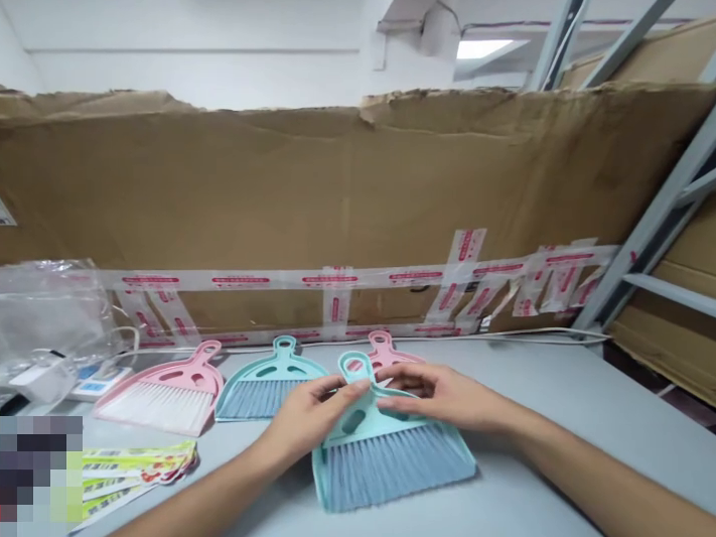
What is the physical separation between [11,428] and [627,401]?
811 millimetres

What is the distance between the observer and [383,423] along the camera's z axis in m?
0.333

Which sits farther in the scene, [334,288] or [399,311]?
[399,311]

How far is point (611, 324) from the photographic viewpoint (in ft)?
2.076

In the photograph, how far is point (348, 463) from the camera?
30.3 centimetres

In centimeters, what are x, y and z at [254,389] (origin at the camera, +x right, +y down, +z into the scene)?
(-15.5, 23.9, 43.5)

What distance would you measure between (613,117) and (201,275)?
0.582 metres

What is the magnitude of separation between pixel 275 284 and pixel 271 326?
0.138 m

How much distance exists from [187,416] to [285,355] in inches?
7.18

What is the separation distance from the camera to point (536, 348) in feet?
1.949

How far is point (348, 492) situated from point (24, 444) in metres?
0.389

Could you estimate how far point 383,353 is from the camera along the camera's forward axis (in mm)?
527

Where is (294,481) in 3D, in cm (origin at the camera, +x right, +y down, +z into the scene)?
(-6.8, 30.8, 30.2)

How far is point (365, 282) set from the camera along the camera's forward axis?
0.498 meters

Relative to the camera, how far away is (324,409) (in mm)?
296

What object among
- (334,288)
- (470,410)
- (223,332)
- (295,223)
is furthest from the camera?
(223,332)

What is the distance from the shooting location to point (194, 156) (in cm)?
37.8

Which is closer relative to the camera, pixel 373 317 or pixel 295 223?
pixel 295 223

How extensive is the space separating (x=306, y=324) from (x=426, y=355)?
0.226 m

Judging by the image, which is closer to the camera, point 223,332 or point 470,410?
point 470,410

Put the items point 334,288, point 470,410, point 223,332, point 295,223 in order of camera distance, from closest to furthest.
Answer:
point 470,410
point 295,223
point 334,288
point 223,332

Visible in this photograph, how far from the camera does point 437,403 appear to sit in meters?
0.320

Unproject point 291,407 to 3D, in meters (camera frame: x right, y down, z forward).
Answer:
(-0.070, 0.195, 0.308)
